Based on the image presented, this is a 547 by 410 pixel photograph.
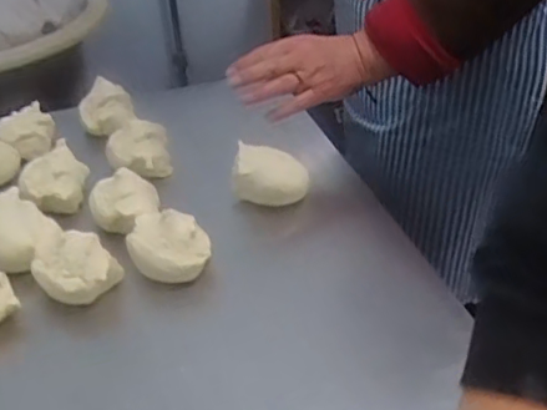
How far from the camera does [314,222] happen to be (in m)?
0.856

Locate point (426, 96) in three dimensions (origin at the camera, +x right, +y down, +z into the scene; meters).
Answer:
(0.194, -0.137, 0.923)

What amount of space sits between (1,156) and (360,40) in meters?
0.422

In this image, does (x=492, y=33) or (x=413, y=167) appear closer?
(x=492, y=33)

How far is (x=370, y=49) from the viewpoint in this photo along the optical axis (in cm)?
78.9

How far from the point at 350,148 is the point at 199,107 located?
0.721ft

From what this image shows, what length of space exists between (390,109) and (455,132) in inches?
3.88

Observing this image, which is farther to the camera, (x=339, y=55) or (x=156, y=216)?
(x=339, y=55)

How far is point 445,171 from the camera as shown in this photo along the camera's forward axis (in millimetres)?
1006

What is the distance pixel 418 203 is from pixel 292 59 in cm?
35.1

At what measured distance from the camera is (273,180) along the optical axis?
0.749 m

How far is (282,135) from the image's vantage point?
78.0 cm

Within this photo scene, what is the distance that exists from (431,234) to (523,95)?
23.8cm

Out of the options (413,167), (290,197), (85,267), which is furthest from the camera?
(413,167)

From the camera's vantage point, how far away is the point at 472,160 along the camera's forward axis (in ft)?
3.252

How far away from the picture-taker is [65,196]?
0.767 metres

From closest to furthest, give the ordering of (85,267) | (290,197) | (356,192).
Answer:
(85,267), (290,197), (356,192)

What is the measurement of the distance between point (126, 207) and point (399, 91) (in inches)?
15.15

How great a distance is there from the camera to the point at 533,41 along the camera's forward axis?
909mm

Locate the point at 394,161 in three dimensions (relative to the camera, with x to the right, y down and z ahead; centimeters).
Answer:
(16.5, -6.0, 100.1)

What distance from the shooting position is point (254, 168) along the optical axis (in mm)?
750

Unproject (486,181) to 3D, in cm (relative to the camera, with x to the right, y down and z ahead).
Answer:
(29.3, -3.3, 100.8)

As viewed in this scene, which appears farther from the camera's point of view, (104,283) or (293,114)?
(293,114)
